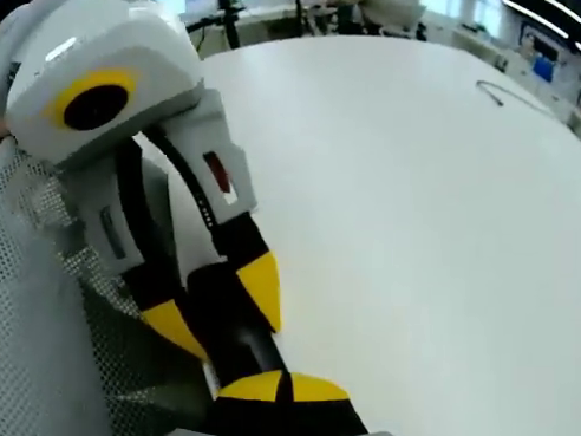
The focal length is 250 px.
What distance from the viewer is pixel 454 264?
0.155 metres

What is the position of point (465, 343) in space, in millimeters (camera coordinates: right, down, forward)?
(118, 77, 120)

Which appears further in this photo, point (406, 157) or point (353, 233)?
point (406, 157)

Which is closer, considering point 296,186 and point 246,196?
point 246,196

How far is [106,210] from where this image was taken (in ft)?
0.311

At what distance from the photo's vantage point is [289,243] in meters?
0.175

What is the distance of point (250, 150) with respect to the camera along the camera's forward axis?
24.5 cm

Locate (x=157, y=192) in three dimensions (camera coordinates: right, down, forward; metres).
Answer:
(-0.122, -0.027, 0.208)

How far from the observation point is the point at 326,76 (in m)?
0.366

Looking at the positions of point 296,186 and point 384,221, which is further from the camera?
point 296,186

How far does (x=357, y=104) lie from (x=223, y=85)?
22.6cm

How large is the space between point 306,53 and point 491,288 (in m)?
0.537

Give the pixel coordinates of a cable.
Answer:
(500, 102)

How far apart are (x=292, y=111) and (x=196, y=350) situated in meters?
0.273

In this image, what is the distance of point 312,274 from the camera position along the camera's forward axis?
0.524 ft

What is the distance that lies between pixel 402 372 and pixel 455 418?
5.4 centimetres

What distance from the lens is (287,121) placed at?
27.6 centimetres

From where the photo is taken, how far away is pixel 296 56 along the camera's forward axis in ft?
1.492
